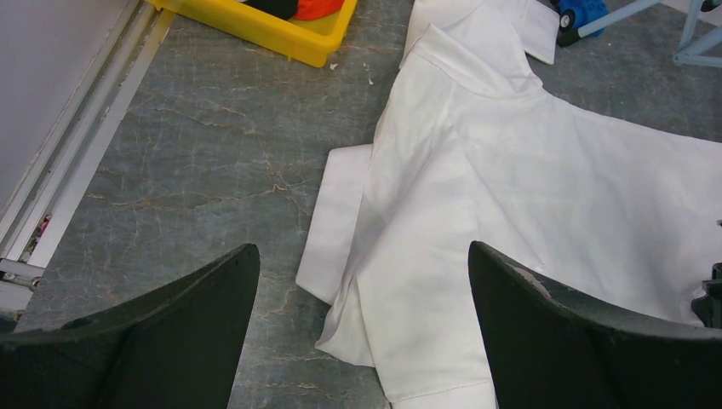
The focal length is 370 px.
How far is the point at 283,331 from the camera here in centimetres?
34.6

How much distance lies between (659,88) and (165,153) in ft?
2.191

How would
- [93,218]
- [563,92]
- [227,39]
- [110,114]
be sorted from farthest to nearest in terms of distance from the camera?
[563,92] > [227,39] > [110,114] > [93,218]

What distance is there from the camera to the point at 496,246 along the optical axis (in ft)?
1.320

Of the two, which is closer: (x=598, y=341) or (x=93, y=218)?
(x=598, y=341)

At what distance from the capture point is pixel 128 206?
34.6 cm

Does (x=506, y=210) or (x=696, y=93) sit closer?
(x=506, y=210)

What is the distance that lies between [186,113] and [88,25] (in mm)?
145

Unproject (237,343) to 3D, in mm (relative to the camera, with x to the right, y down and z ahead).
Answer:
(-44, 47, 124)

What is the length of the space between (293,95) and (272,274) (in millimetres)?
198

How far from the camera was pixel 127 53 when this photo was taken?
1.301 ft

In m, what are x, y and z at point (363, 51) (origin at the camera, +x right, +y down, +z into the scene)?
(-0.005, -0.187, 0.446)

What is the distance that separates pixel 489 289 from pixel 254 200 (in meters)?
0.295

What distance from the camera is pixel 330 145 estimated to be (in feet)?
1.329

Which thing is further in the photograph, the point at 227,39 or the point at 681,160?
the point at 681,160

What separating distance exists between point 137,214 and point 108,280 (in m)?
0.064

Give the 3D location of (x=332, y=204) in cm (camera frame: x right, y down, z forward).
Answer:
(-3.6, -0.2, 38.4)

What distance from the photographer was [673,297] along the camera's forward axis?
0.441 metres

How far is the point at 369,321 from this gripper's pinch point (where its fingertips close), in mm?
206

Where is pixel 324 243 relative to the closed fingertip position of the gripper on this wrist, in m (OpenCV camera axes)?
(-0.040, 0.019, 0.220)

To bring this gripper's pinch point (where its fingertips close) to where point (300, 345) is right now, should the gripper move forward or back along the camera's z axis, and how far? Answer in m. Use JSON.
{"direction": "forward", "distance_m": 0.197}

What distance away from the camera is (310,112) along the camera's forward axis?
41.0 centimetres

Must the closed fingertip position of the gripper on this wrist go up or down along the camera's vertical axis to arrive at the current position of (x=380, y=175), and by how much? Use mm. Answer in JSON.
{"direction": "up", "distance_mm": 52}

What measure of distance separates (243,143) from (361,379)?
0.868ft

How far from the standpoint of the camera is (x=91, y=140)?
0.367m

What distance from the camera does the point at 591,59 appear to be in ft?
1.718

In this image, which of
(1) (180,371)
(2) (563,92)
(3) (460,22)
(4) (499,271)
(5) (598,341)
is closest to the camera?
(5) (598,341)
